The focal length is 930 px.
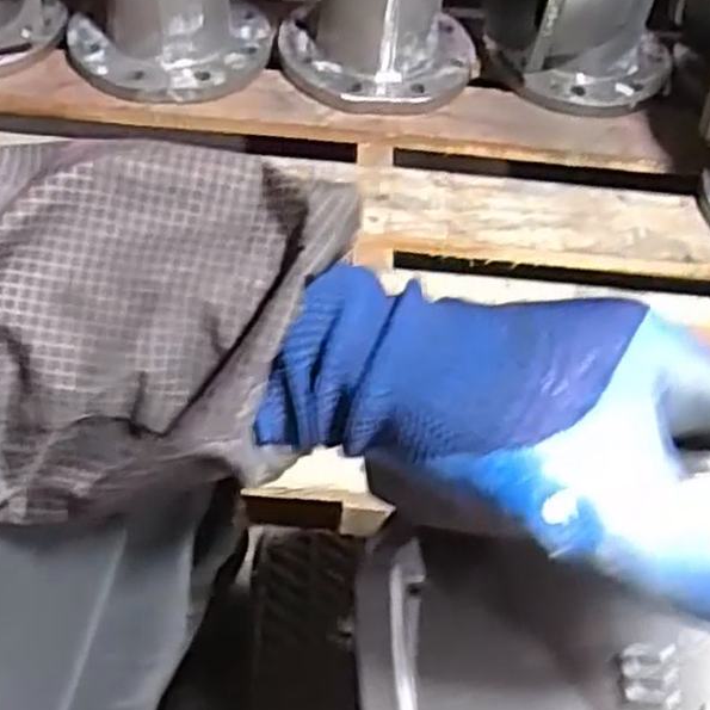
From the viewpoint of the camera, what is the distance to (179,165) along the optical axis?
0.264 metres

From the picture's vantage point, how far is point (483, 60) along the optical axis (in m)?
1.054

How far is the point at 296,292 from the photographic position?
0.793 ft

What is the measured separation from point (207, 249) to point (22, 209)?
0.051 metres

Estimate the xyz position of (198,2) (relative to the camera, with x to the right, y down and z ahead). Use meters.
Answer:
(-0.156, -0.351, 0.909)

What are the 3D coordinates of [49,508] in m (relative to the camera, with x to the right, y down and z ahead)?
(-0.095, 0.047, 0.289)

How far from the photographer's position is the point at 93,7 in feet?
3.444

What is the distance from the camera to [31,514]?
0.294 meters

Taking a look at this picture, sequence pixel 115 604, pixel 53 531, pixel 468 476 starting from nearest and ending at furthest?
1. pixel 468 476
2. pixel 53 531
3. pixel 115 604

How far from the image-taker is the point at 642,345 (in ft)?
0.824

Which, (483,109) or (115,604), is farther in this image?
(483,109)

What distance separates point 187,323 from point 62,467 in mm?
70

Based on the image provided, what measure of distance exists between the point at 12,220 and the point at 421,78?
794 millimetres

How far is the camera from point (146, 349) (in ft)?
0.841

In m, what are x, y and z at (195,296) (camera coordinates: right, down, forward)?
(-0.044, -0.016, 0.257)

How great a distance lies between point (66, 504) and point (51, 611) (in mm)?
57

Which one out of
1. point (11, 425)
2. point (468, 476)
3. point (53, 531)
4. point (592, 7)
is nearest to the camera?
point (468, 476)

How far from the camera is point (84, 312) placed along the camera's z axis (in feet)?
0.852

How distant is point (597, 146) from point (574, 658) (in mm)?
750

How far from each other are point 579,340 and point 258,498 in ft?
1.555

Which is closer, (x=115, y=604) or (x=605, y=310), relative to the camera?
(x=605, y=310)

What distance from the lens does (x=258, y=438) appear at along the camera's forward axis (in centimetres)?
26.1

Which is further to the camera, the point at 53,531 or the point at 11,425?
the point at 53,531
